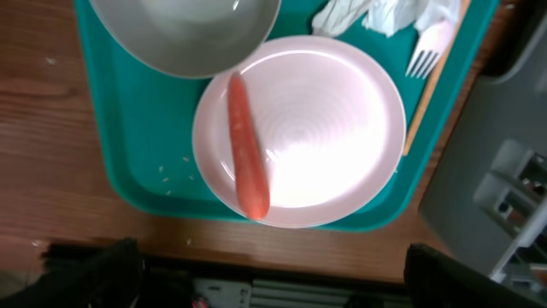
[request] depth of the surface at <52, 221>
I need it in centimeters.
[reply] Maybe 31.9cm.
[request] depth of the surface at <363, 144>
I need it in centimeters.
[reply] Maybe 26.4cm.
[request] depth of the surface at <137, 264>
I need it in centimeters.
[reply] Maybe 9.3cm.
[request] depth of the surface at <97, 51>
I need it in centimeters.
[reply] Maybe 22.0cm.
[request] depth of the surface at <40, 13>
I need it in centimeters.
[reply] Maybe 21.6cm.
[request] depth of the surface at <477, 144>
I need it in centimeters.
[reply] Maybe 23.6cm.
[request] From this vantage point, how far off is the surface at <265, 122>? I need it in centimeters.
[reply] 25.5cm, roughly.
